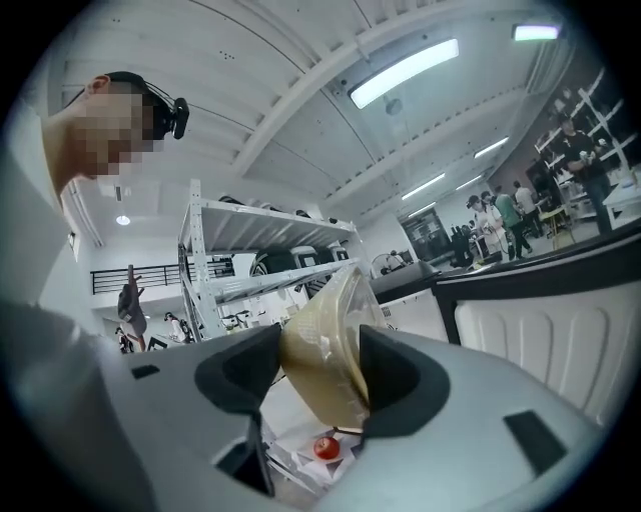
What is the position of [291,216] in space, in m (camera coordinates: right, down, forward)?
(-0.210, -0.277, 1.103)

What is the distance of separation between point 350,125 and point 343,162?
664 millimetres

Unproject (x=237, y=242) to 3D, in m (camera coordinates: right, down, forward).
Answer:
(-0.668, -0.089, 1.139)

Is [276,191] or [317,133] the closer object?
[317,133]

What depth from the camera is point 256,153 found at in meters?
1.28

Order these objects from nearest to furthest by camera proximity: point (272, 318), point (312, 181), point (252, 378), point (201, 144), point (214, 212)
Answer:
1. point (252, 378)
2. point (214, 212)
3. point (201, 144)
4. point (312, 181)
5. point (272, 318)

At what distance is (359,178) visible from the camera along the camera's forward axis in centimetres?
263.2

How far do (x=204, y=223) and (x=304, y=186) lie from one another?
2.01 meters

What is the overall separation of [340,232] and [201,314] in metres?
1.65

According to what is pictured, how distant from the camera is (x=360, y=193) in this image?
3.24 m

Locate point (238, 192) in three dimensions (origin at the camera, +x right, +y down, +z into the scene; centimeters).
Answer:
(-98.9, -74.4, 164.2)

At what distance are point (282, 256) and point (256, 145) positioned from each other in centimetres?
110.5

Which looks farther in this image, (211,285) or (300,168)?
(300,168)

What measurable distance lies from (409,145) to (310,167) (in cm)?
176.1

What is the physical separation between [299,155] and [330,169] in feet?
2.07

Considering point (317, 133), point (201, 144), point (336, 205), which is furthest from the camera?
point (336, 205)

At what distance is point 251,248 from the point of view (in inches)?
53.94

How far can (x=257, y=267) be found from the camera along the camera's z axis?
3.278 ft

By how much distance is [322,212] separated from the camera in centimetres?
271.2

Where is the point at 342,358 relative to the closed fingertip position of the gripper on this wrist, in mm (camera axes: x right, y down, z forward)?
(20, 7, -31)

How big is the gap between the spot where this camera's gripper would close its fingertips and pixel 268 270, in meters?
0.93

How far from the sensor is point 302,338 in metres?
0.09

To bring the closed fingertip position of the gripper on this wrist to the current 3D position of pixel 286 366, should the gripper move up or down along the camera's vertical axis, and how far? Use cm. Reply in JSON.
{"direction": "down", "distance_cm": 2.5}

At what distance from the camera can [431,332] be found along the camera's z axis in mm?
377

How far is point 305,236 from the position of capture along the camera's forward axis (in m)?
1.62

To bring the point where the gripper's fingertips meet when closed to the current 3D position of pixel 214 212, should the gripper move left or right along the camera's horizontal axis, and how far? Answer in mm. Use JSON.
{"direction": "left", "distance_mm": 536}

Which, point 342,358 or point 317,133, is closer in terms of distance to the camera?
point 342,358
